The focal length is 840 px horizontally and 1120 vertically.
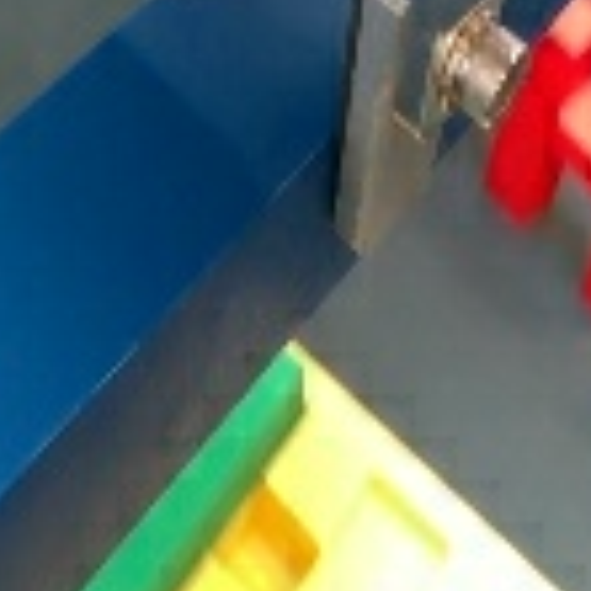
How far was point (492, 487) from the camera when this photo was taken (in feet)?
1.35

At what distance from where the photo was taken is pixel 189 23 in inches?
5.26

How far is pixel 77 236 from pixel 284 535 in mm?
260

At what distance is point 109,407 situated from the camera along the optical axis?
0.11 meters

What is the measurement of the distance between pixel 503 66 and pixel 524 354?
1.163 feet

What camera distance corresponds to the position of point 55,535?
112 millimetres

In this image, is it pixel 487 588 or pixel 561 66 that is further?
pixel 561 66

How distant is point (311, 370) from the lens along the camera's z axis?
37.4 centimetres

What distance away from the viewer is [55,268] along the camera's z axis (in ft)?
0.36

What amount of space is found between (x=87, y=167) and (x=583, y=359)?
0.38 metres

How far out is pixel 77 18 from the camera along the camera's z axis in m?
0.46

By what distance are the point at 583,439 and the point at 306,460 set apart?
0.15m

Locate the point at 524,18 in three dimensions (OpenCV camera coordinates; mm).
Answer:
(44, -40, 164)

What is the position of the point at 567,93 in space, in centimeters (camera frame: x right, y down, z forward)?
(13.7, -7.7, 43.2)

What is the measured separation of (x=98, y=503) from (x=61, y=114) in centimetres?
4.4

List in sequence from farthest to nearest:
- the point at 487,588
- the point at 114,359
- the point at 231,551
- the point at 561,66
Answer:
the point at 561,66, the point at 231,551, the point at 487,588, the point at 114,359

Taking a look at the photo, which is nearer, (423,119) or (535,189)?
(423,119)

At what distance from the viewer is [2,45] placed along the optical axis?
1.425 ft

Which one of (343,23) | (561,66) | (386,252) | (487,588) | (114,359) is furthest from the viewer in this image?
(386,252)

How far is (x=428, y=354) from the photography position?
44.5 cm

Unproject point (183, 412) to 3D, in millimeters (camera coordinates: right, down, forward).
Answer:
(-17, 14, 128)
